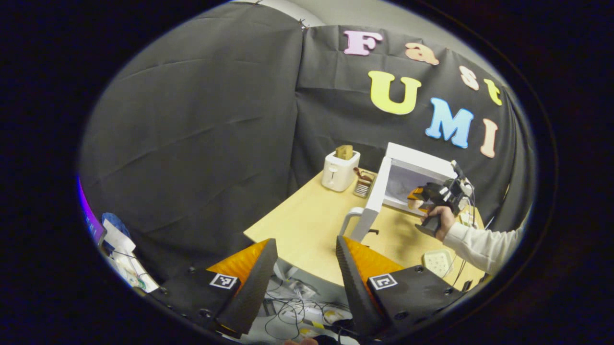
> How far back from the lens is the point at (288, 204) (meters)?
0.645 m.
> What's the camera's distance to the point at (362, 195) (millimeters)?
721 mm.
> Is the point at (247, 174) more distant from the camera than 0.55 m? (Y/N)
Y.
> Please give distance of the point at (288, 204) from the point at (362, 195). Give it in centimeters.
36.7 cm.
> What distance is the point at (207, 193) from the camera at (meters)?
0.664 m.
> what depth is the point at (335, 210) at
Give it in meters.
0.630 m.
